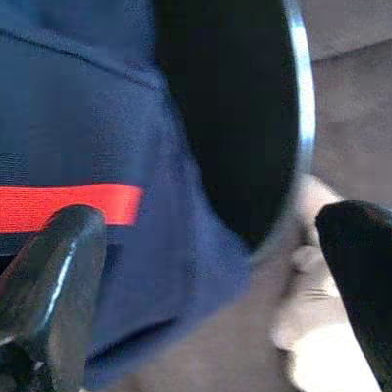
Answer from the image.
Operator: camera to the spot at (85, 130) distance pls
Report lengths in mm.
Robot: about 126 millimeters
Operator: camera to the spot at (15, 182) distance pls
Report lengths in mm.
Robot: about 108 millimeters
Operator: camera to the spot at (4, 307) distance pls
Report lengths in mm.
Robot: about 58 millimeters
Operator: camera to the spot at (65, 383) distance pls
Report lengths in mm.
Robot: about 65 millimeters
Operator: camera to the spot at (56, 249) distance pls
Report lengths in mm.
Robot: about 69 millimeters
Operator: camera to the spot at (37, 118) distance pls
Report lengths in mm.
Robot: about 117 millimeters
